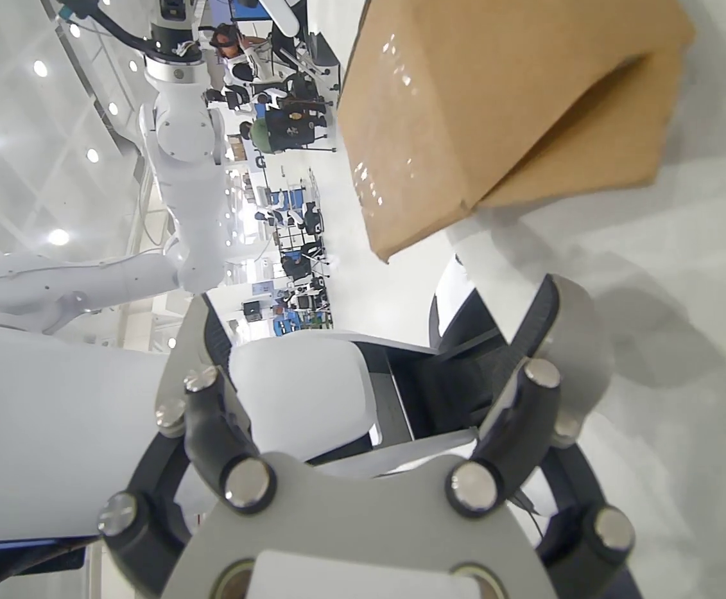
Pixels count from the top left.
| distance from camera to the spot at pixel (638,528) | 4.6 inches. |
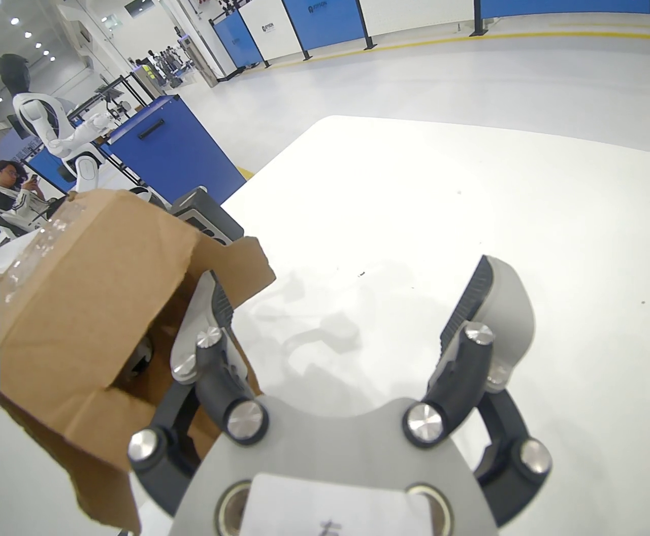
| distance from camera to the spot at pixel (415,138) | 20.7 inches. |
